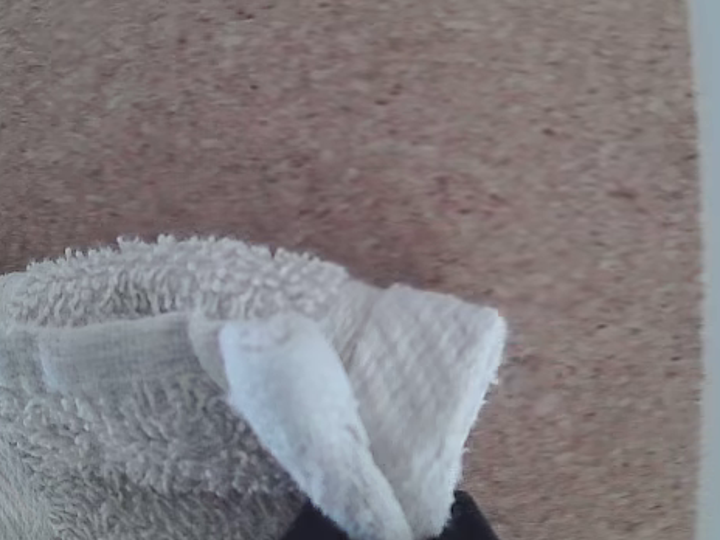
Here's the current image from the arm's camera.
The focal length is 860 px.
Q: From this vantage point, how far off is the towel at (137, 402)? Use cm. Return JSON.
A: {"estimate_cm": 10.5}
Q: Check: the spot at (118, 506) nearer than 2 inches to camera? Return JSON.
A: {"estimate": false}
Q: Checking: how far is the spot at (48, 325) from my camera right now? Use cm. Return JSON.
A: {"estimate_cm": 10.6}
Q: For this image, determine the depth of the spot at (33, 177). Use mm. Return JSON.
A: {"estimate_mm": 118}
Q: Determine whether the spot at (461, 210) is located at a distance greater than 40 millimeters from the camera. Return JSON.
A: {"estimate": true}
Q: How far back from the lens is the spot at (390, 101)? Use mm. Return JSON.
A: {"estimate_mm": 105}
